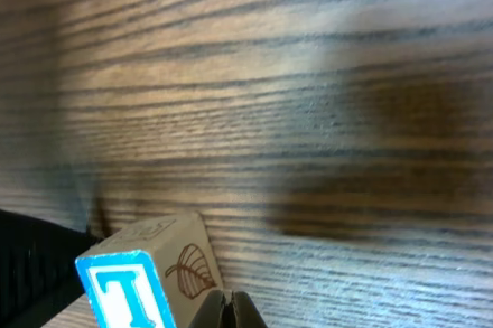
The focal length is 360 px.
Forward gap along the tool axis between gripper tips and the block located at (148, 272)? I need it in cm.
0.8 centimeters from the fingertips.
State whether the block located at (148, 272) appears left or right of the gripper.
That's left.
